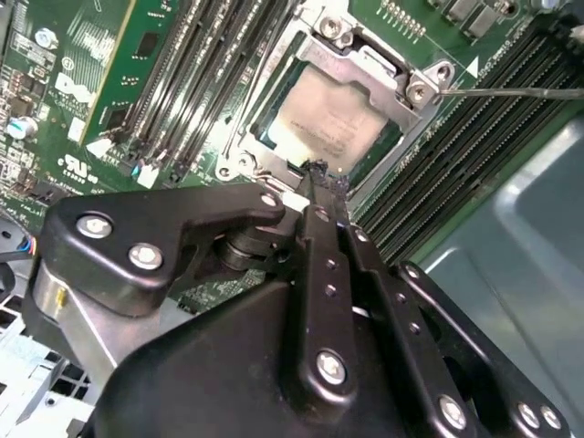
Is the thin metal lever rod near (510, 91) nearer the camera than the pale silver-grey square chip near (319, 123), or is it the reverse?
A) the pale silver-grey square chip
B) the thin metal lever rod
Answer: B
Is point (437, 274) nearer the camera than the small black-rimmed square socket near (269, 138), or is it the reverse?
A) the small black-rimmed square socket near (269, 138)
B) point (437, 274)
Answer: A
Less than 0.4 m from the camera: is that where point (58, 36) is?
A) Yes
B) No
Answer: A
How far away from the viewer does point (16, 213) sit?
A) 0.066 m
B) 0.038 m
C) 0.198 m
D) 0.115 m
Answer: C
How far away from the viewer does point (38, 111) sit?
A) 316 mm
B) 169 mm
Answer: B
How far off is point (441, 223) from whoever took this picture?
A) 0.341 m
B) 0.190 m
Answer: B
